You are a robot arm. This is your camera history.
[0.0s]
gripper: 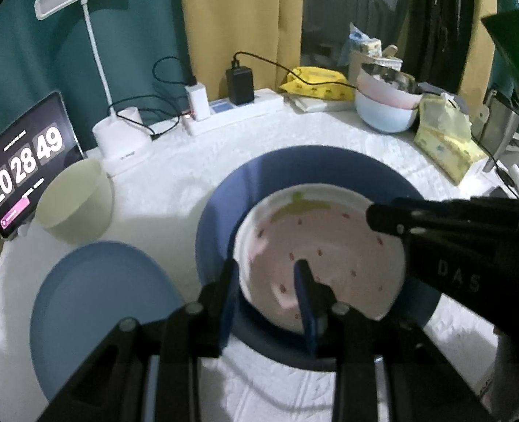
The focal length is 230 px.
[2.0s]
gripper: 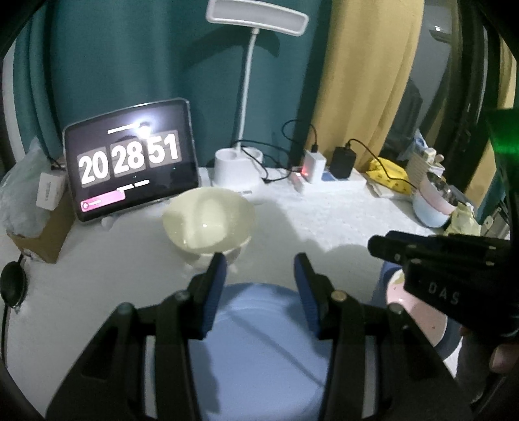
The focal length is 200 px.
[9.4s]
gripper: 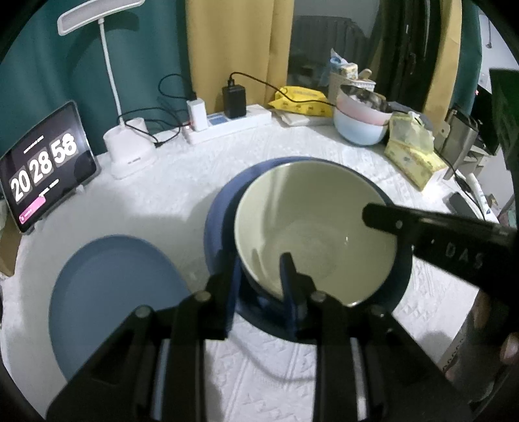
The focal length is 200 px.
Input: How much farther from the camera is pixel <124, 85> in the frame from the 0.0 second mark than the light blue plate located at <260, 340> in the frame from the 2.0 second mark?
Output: 12.6 centimetres
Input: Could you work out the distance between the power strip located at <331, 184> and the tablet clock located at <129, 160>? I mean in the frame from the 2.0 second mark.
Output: 40.2 centimetres
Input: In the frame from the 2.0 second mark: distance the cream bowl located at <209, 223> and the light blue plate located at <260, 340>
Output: 19.1 centimetres
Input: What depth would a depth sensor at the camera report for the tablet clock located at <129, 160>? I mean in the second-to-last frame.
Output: 28.1 centimetres
